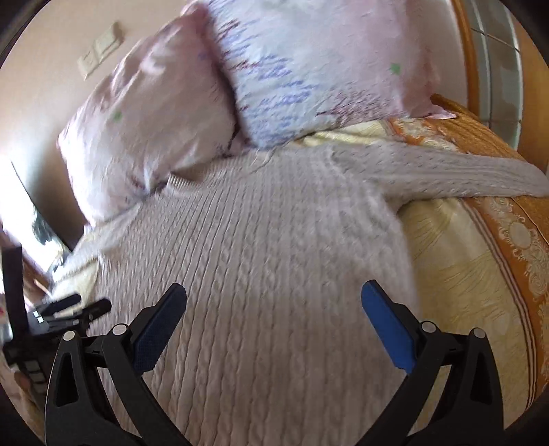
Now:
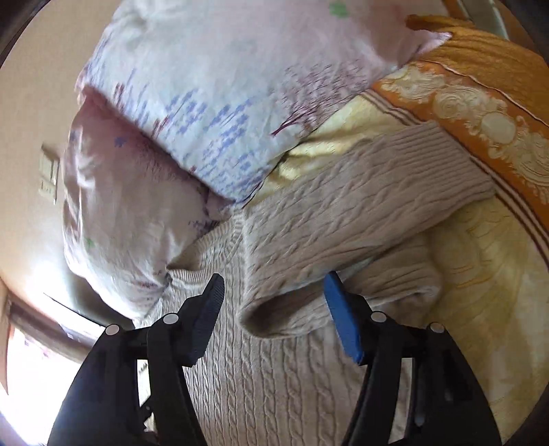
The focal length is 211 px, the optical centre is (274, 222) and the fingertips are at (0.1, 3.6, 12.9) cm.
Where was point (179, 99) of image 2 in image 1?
[275, 58]
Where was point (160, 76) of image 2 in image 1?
[274, 37]
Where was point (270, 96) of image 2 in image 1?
[330, 91]
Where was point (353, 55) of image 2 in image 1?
[388, 96]
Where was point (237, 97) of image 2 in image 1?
[313, 79]
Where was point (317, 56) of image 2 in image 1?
[369, 86]
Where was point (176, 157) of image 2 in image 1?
[239, 92]
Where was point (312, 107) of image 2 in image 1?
[348, 111]
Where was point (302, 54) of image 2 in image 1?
[361, 80]
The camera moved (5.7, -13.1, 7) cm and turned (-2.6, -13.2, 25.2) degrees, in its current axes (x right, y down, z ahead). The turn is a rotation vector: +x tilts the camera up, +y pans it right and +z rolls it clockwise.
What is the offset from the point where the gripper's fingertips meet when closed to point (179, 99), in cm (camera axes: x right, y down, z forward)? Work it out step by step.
In image 1: (275, 58)
Lens distortion: large, but it has little effect on this depth
Corrected for the turn = (275, 58) rotated by (2.6, 13.2, -25.2) degrees = (249, 50)
Parallax in x = 249 - 179 = 70 px
Pixels from centre = 249 - 274 = -25 px
Depth = (focal length × move right - pixels from centre × move ahead) / parallax = (211 × 5.7 - (-25) × 7) / 70 = (1202.7 - (-175)) / 70 = 1377.7 / 70 = 19.7 cm
Right of the camera ≈ -11.1 cm
Down from the camera ≈ -14.3 cm
From the fingertips = (right, down, depth) - fingertips = (-11.1, -14.3, 19.7) - (0.1, 3.6, 12.9) = (-11.2, -17.9, 6.8) cm
Between the fingers? no
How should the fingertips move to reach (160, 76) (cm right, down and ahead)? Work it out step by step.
In image 1: (274, 37)
Lens distortion: large, but it has little effect on this depth
Corrected for the turn = (274, 37) rotated by (2.6, 13.2, -25.2) degrees = (239, 31)
Parallax in x = 239 - 160 = 79 px
Pixels from centre = 239 - 274 = -35 px
Depth = (focal length × move right - pixels from centre × move ahead) / parallax = (211 × 5.7 - (-35) × 7) / 79 = (1202.7 - (-245)) / 79 = 1447.7 / 79 = 18.3 cm
Right of the camera ≈ -13.9 cm
Down from the camera ≈ -17.7 cm
From the fingertips = (right, down, depth) - fingertips = (-13.9, -17.7, 18.3) - (0.1, 3.6, 12.9) = (-14.0, -21.3, 5.4) cm
Between the fingers? no
